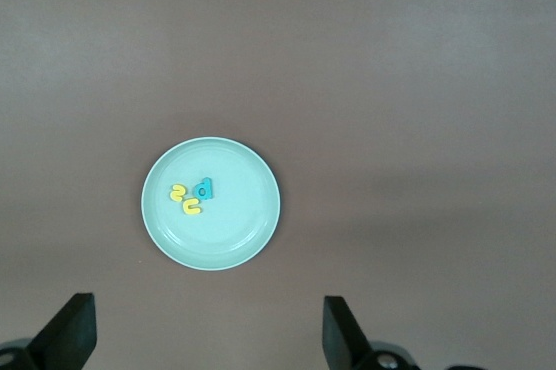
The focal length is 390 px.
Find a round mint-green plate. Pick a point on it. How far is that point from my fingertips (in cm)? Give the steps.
Where the fingertips would meet: at (213, 304), depth: about 16.4 cm
Round mint-green plate: at (234, 224), depth: about 58.2 cm
Ahead = object depth - fingertip depth = 58.2 - 16.4 = 41.8 cm
Right of the fingertips: about 0.5 cm
Down from the fingertips: about 3.2 cm
Total distance = sqrt(ahead^2 + right^2 + down^2) = sqrt(41.8^2 + 0.5^2 + 3.2^2) = 41.9 cm
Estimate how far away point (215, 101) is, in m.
0.56
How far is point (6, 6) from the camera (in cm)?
52.8
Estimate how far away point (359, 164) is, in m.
0.57
